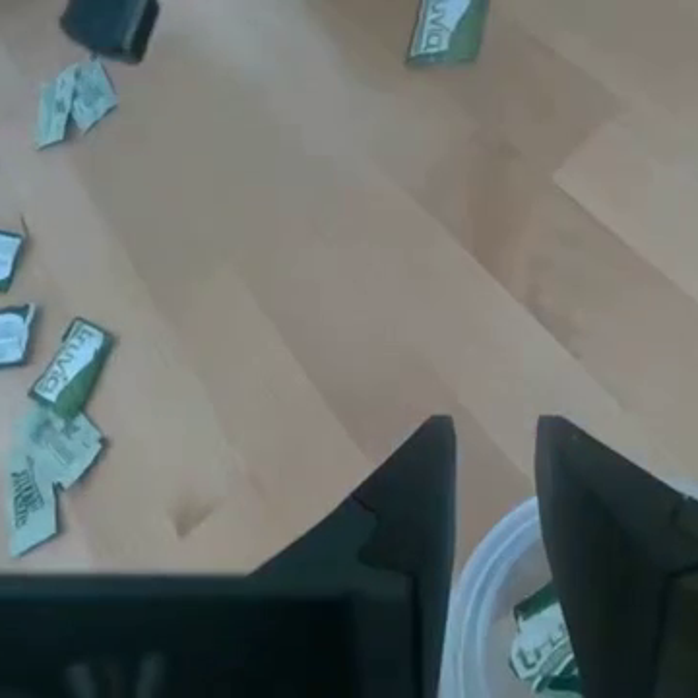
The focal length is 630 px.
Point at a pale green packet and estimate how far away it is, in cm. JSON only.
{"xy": [444, 45], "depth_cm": 32.0}
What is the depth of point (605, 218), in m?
0.261
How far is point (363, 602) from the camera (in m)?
0.041
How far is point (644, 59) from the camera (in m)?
0.277
